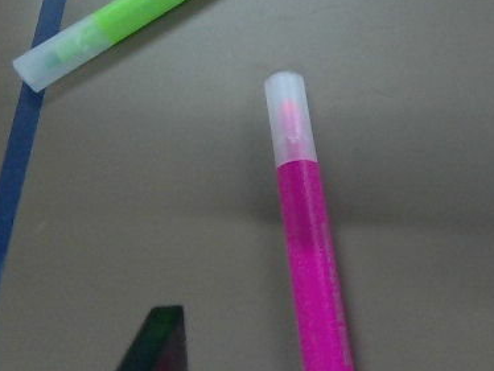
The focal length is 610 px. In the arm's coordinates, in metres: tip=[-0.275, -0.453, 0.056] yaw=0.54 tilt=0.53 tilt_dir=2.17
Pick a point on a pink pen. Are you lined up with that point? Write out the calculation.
Pink pen: pixel (324, 338)
Where the gripper would land: (364, 330)
Offset right in the image ≈ -0.012 m
Offset up in the image ≈ -0.003 m
Image right, in the arm's axes = (cos(yaw), sin(yaw)) = (cos(0.54), sin(0.54)) = (0.858, 0.514)
Image up, in the arm's axes = (-sin(yaw), cos(yaw)) = (-0.514, 0.858)
Move = offset right × image right + offset up × image up = -0.012 × (0.858, 0.514) + (-0.003) × (-0.514, 0.858) = (-0.009, -0.009) m
Goal = tip + move = (-0.275, -0.453) + (-0.009, -0.009) = (-0.284, -0.462) m
Distance to move = √((-0.009)² + (-0.009)²) = 0.013 m
Lined up (within 0.02 m)? 0.013 < 0.02, so yes
